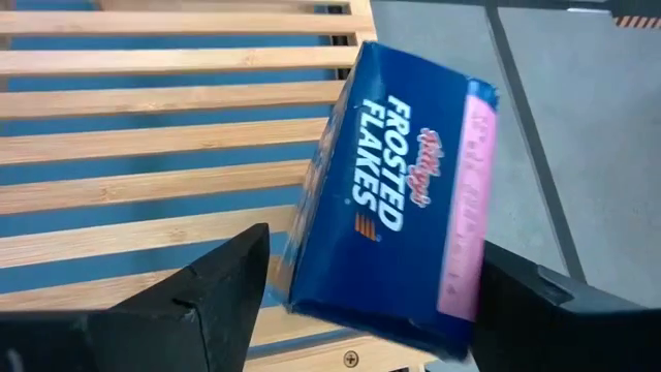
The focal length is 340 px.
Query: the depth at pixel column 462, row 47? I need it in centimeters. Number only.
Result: 157.2
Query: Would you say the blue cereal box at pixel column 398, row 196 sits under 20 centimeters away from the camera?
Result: yes
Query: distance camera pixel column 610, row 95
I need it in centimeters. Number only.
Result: 166.9
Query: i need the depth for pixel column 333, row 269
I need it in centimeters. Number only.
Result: 7.2
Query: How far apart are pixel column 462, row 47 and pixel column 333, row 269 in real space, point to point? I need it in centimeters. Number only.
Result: 175.5
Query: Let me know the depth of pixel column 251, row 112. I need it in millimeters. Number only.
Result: 216
